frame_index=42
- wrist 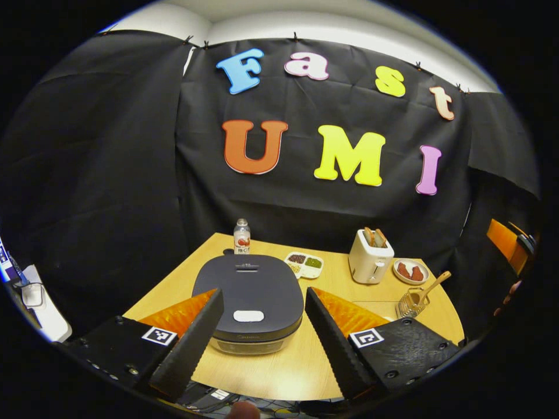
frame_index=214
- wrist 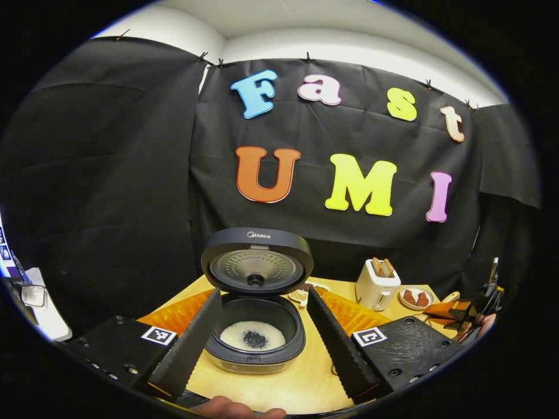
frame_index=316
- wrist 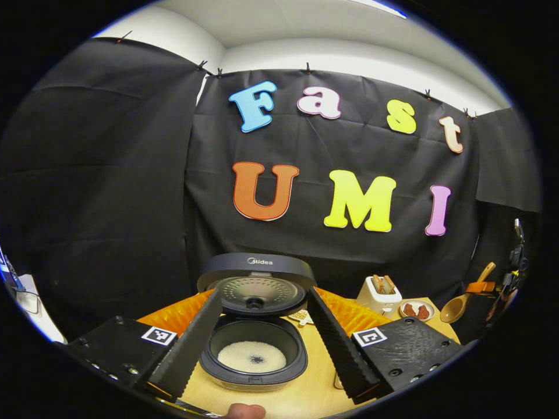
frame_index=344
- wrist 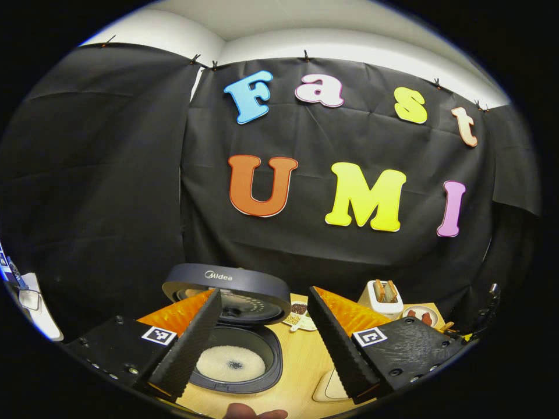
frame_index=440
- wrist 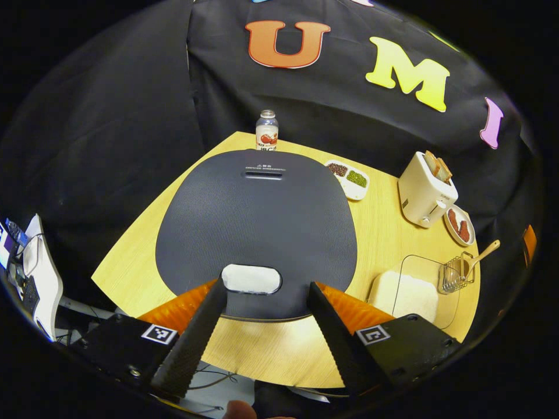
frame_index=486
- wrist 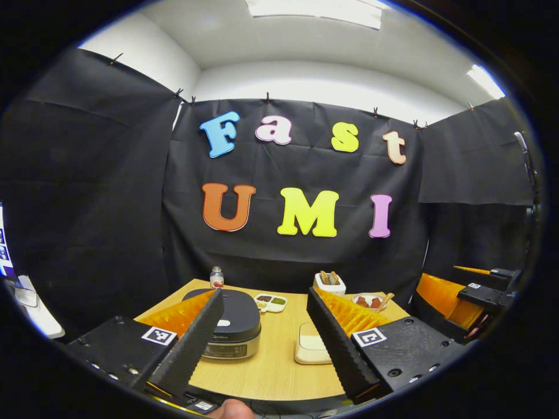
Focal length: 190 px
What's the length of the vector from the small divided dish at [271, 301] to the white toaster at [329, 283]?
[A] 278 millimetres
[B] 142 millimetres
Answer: A
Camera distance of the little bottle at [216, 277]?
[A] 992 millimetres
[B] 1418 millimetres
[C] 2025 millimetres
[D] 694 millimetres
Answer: D
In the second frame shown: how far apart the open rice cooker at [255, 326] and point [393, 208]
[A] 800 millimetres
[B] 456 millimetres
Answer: A
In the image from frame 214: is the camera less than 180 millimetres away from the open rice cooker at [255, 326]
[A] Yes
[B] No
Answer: B
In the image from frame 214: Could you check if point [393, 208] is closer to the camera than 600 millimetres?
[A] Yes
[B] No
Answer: B
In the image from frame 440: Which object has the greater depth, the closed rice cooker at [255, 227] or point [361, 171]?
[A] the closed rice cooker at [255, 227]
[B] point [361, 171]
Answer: B
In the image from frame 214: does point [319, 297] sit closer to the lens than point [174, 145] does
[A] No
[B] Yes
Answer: B
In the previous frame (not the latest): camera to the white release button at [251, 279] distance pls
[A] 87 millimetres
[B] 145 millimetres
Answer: B
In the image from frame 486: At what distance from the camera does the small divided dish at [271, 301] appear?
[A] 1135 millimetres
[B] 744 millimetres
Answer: B
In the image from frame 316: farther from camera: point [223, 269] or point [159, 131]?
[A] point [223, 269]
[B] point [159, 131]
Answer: B
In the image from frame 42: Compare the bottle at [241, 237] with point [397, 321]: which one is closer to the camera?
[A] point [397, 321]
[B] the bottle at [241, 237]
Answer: A
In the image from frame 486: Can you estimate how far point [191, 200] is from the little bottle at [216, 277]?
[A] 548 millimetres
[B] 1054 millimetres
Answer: A
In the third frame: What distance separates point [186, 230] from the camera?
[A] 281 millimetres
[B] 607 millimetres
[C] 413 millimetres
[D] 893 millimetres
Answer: D
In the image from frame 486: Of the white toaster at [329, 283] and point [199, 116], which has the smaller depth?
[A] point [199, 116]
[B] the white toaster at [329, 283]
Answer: B
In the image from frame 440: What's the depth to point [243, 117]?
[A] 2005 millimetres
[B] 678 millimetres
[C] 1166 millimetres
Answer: B
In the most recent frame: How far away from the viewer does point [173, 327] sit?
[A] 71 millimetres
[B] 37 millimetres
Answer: A
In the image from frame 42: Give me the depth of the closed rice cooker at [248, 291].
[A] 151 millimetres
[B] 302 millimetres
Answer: B
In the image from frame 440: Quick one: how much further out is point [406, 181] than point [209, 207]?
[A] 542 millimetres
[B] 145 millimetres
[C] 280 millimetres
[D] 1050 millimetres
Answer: C
